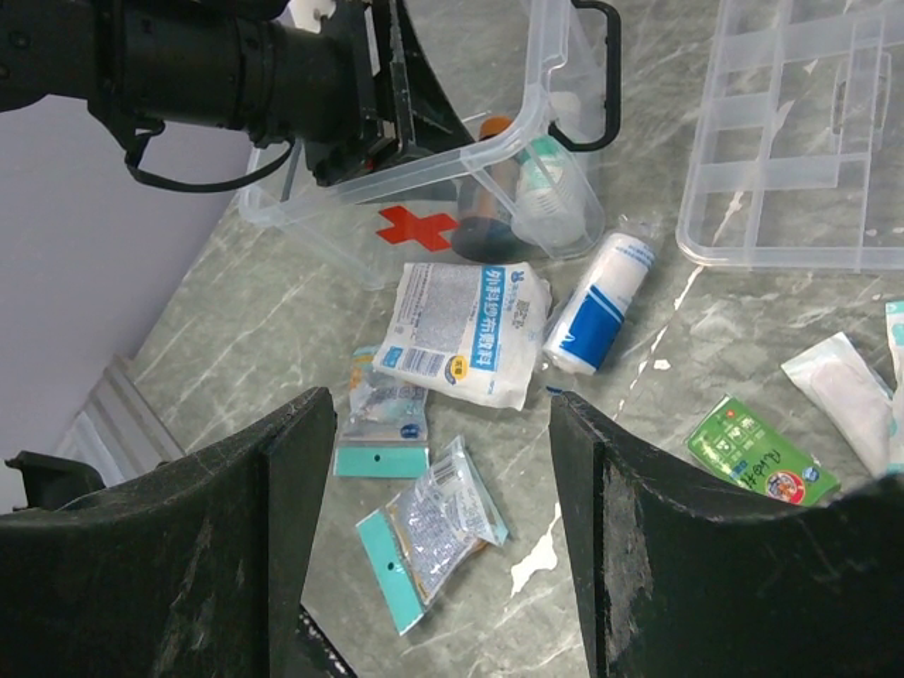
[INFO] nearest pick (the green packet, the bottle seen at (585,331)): The green packet.
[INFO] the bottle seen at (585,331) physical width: 3.1 cm.
